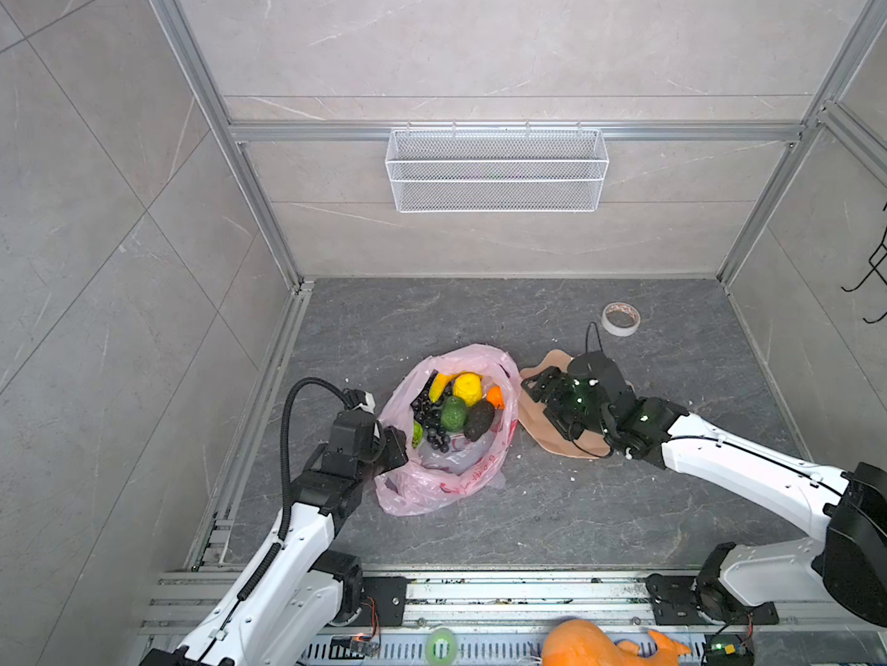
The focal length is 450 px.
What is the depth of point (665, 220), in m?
1.125
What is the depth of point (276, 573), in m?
0.488
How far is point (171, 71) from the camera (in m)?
0.804
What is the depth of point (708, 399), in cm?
100.4
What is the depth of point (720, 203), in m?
1.091
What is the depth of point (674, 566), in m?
0.792
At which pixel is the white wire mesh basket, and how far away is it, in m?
(557, 178), 0.893 m
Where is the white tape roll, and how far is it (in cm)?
(612, 328), 110.9 cm
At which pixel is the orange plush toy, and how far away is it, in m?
(569, 642), 0.651 m
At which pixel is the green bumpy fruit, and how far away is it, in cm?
(454, 412), 91.3 cm
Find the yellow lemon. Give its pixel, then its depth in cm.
(469, 386), 95.5 cm
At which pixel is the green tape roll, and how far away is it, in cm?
(441, 647), 71.7 cm
